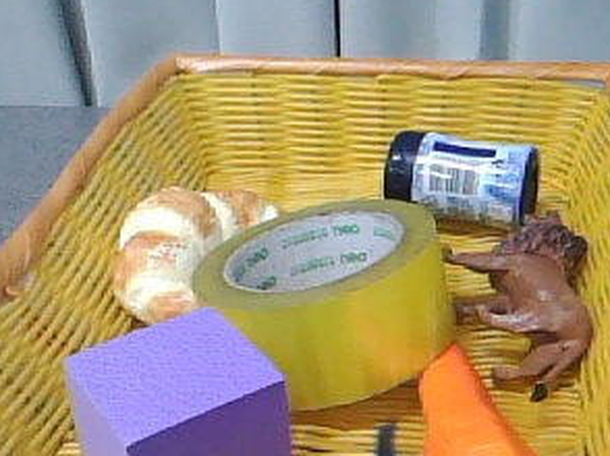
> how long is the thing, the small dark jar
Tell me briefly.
Approximately 84 millimeters.
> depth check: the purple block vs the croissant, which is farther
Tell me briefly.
The croissant, I'd say.
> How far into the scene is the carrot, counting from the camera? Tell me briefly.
Estimated at 358 millimeters.
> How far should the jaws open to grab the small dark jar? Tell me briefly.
Probably around 43 millimeters.
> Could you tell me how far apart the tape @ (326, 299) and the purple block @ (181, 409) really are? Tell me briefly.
Close to 83 millimeters.
